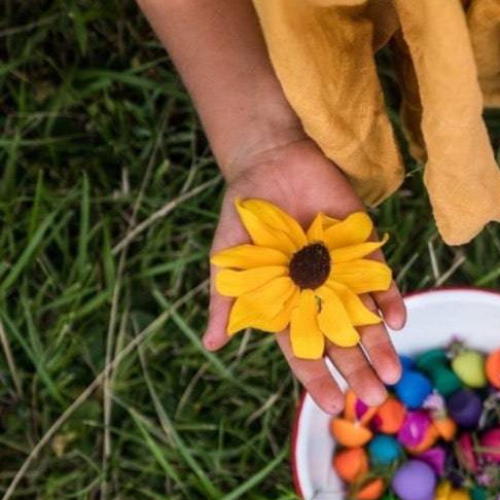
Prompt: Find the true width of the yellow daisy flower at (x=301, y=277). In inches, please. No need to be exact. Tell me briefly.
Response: Somewhere near 3 inches.

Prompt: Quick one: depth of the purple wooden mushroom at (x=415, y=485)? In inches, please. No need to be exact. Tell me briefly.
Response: Depth: 34 inches.

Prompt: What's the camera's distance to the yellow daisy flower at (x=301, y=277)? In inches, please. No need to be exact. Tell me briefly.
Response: 30 inches.

